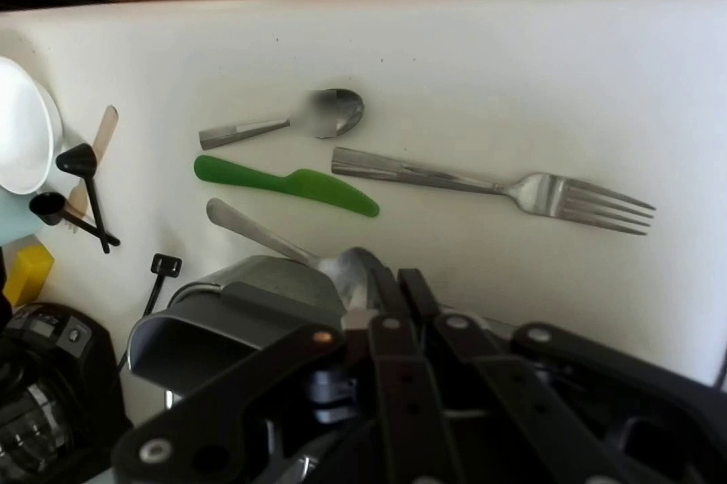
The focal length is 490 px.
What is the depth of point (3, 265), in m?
0.650
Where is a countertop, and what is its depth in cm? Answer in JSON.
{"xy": [479, 87], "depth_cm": 31.2}
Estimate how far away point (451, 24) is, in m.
0.311
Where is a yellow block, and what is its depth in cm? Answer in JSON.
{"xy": [27, 274], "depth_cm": 57.9}
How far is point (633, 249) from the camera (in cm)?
29.2
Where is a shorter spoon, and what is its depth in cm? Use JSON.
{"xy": [243, 131], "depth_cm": 40.5}
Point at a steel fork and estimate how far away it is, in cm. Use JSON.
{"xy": [425, 178], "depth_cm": 33.9}
